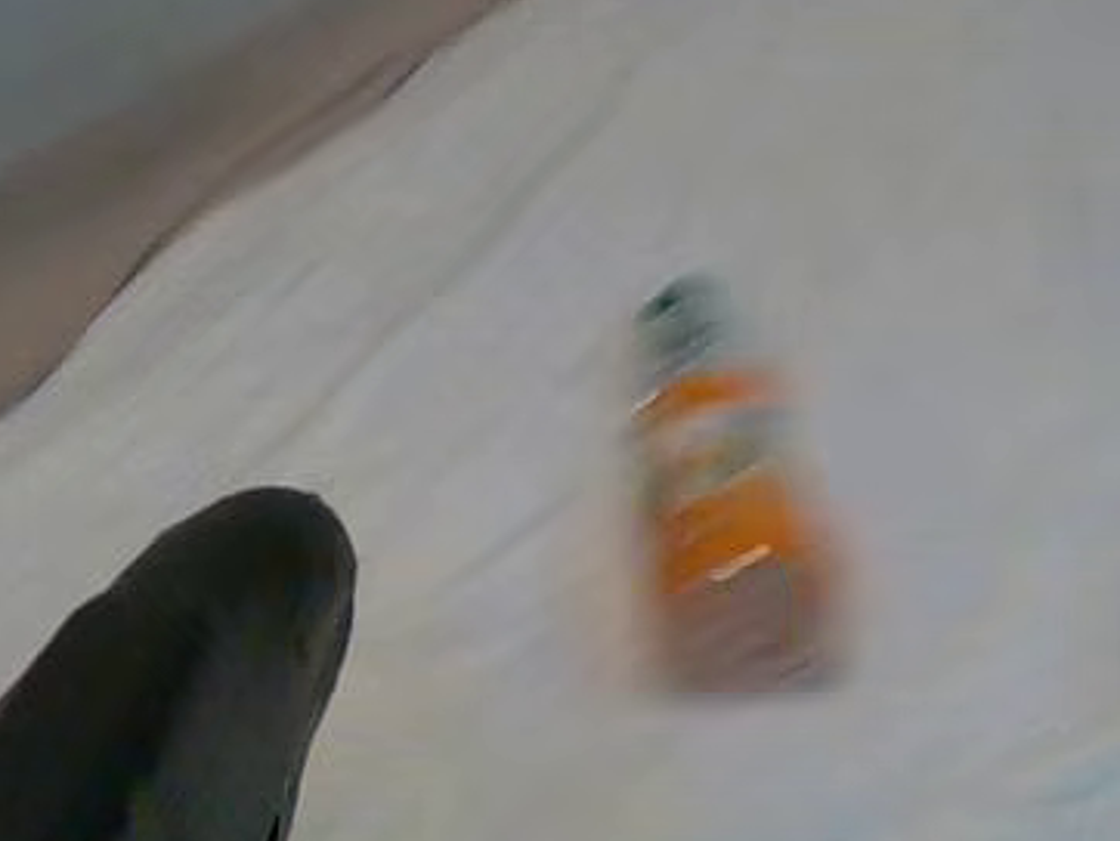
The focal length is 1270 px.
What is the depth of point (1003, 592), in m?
0.40
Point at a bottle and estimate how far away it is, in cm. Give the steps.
Location: (722, 502)
Edge pixels: (637, 492), (794, 477)
Apparent span = sqrt((794 - 637)^2 + (492 - 477)^2) = 158 px
True span: about 4.9 cm
Depth = focal length * true span / apparent span = 1270 * 4.9 / 158 = 39.4 cm
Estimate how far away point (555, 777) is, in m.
0.36
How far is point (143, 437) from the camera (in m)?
0.50
